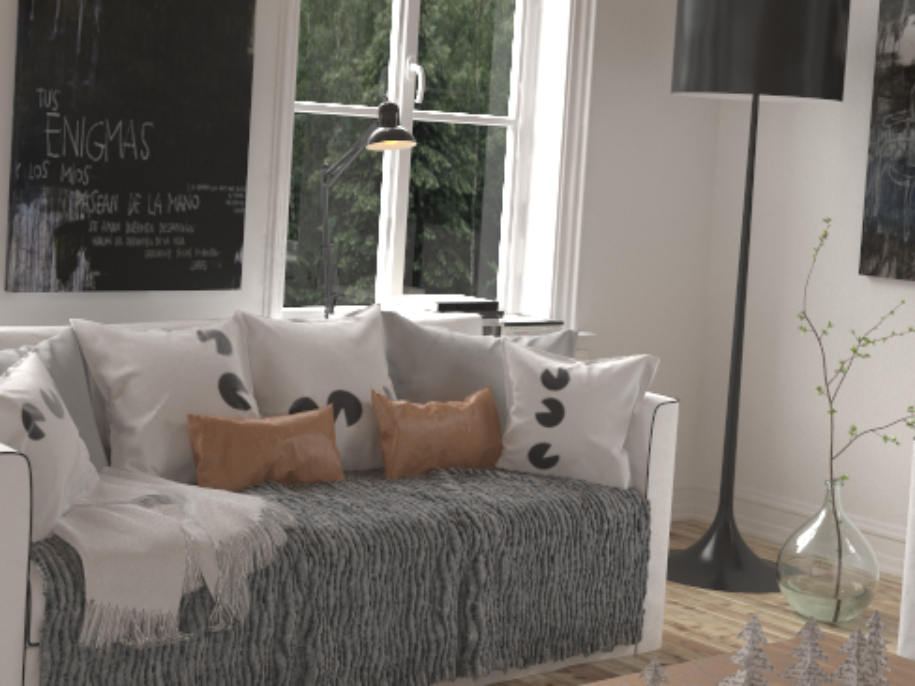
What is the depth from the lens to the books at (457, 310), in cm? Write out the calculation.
Edges: (401, 311), (502, 311)
True span parallel to the image plane ≈ 30.6 cm
Apparent span = 502 − 401 = 101 px
Focal length ≈ 1660 px
Depth = focal length × true span ÷ apparent span = 1660 × 30.6 ÷ 101 = 502.9 cm
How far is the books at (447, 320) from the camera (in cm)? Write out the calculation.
Edges: (406, 319), (500, 320)
True span parallel to the image plane ≈ 28.5 cm
Apparent span = √((500 − 406)² + (320 − 319)²) = 94 px
Depth = focal length × true span ÷ apparent span = 1660 × 28.5 ÷ 94 = 503.3 cm
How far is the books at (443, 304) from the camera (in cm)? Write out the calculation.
Edges: (400, 301), (500, 307)
True span parallel to the image plane ≈ 30.5 cm
Apparent span = √((500 − 400)² + (307 − 301)²) = 100 px
Depth = focal length × true span ÷ apparent span = 1660 × 30.5 ÷ 100 = 506.3 cm
